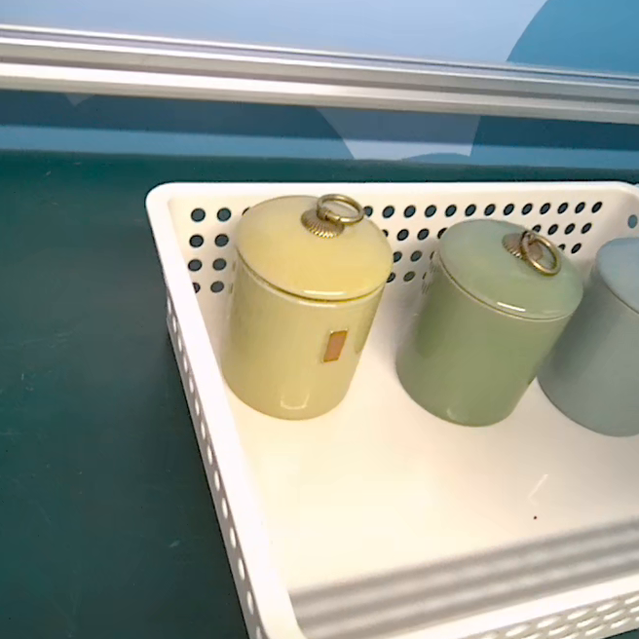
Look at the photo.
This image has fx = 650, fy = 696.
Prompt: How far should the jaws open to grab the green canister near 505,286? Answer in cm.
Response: 6.9 cm

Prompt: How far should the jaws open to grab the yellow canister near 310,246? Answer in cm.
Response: 7.0 cm

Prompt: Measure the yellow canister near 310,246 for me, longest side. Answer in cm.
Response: 10.7 cm

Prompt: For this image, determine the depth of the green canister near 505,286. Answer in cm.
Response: 32.1 cm

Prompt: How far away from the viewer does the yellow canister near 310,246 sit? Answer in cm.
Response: 30.6 cm

